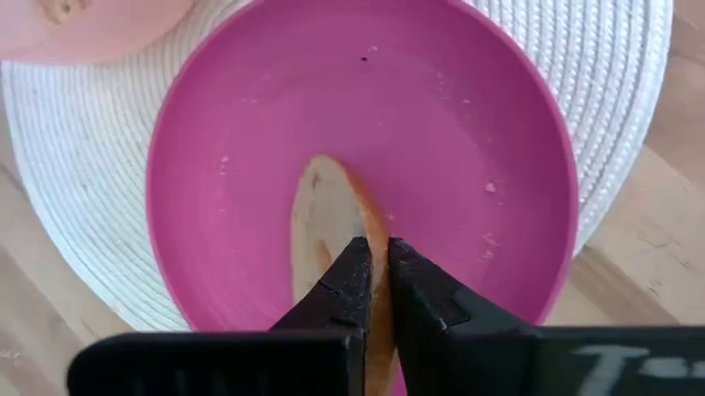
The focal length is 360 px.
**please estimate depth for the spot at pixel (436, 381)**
~6.5 centimetres

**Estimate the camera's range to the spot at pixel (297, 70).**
~17.9 centimetres

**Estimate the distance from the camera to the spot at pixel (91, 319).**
~23.9 centimetres

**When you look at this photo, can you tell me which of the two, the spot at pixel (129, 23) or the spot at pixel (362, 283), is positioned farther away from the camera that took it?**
The spot at pixel (129, 23)

